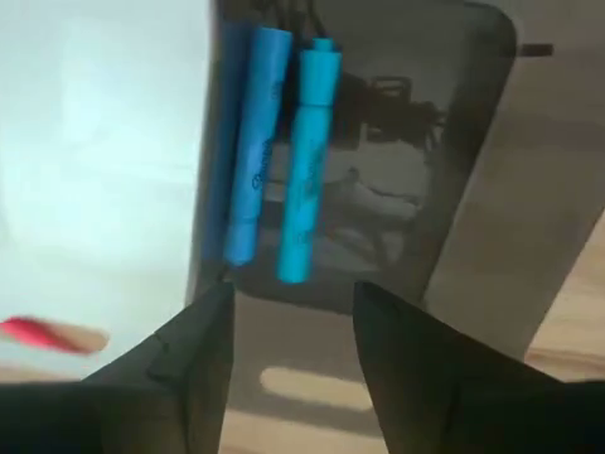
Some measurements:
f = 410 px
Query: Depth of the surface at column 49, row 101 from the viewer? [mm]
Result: I'd estimate 208 mm.
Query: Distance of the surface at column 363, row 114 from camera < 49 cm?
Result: yes
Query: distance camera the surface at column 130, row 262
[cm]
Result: I'd say 24.7 cm.
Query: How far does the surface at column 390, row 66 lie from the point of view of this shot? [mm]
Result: It's 203 mm away.
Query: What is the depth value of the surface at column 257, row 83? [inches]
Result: The depth is 7.4 in.
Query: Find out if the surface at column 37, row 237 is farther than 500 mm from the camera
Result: no
